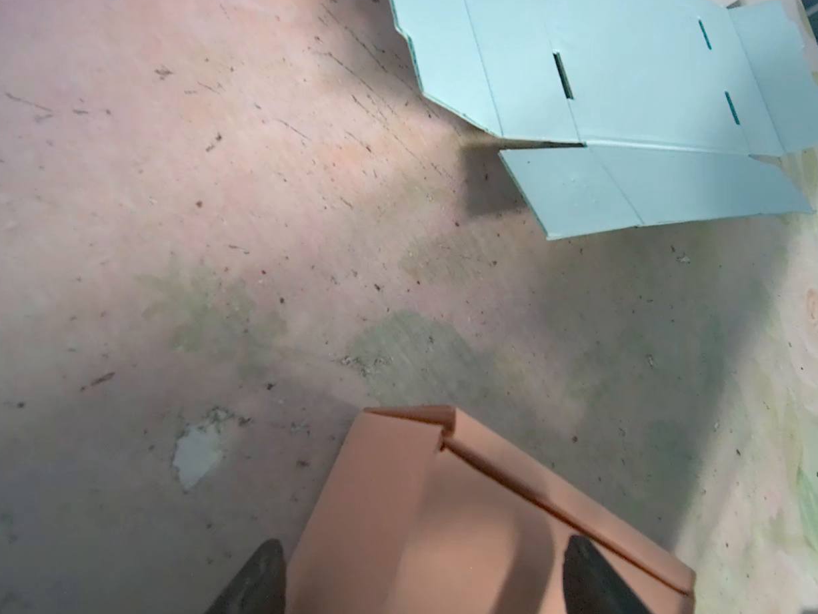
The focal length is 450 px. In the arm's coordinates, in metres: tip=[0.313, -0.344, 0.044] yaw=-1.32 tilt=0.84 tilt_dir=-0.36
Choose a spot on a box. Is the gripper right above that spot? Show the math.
Box: at (429, 555)
Spot straight below the gripper: (419, 560)
Offset right in the picture ≈ -0.003 m
Offset up in the picture ≈ 0.003 m
Picture right, in the arm's axes = (cos(yaw), sin(yaw)) = (cos(-1.32), sin(-1.32)) = (0.248, -0.969)
Picture up, in the arm's axes = (-sin(yaw), cos(yaw)) = (0.969, 0.248)
Move = offset right × picture right + offset up × picture up = -0.003 × (0.248, -0.969) + 0.003 × (0.969, 0.248) = (0.002, 0.004) m
New position = tip + move = (0.313, -0.344) + (0.002, 0.004) = (0.315, -0.340) m
Length of the move = √(0.002² + 0.004²) = 0.004 m
Lined up (within 0.02 m)? 0.004 < 0.02, so yes
